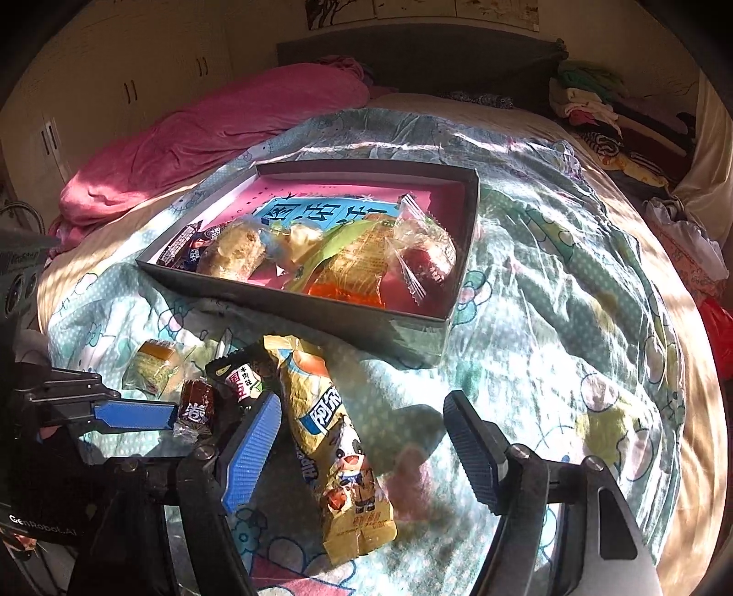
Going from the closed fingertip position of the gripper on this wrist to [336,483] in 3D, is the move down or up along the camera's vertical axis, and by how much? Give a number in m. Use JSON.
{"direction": "down", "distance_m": 0.025}

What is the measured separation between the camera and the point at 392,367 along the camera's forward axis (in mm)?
146

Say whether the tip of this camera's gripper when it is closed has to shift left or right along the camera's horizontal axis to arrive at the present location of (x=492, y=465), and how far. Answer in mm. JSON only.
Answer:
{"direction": "right", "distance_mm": 36}

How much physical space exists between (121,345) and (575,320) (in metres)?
0.376

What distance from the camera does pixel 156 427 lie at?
0.410ft

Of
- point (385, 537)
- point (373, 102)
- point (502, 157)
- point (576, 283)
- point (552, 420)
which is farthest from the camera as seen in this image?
point (373, 102)

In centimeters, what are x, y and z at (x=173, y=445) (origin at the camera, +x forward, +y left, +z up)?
(13.5, 12.0, -7.9)

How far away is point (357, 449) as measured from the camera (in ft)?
0.350

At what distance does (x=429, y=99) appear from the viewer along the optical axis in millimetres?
1161

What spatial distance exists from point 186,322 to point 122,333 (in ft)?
0.265

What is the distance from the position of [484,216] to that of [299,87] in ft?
2.695

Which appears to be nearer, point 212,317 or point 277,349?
point 277,349

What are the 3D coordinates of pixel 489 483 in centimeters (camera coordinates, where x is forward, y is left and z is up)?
(6.6, -3.7, -4.7)

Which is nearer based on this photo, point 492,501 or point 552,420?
point 492,501

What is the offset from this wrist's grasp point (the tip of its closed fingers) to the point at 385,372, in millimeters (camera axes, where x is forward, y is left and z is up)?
(12, -10, 10)

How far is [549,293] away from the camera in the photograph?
16.9 centimetres

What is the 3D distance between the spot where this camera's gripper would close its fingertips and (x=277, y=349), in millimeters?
51

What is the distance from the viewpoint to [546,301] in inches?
6.71

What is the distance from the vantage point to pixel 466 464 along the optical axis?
8.5 centimetres

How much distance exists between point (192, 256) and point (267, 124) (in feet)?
2.157

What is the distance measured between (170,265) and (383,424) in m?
0.242

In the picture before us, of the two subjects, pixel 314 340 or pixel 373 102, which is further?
pixel 373 102

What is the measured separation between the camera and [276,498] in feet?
0.382

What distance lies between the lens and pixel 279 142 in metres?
0.523

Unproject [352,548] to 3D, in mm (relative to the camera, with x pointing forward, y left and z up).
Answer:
(80, 4, -85)

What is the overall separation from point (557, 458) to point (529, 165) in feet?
1.643

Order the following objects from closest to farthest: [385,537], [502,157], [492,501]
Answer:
[492,501] → [385,537] → [502,157]
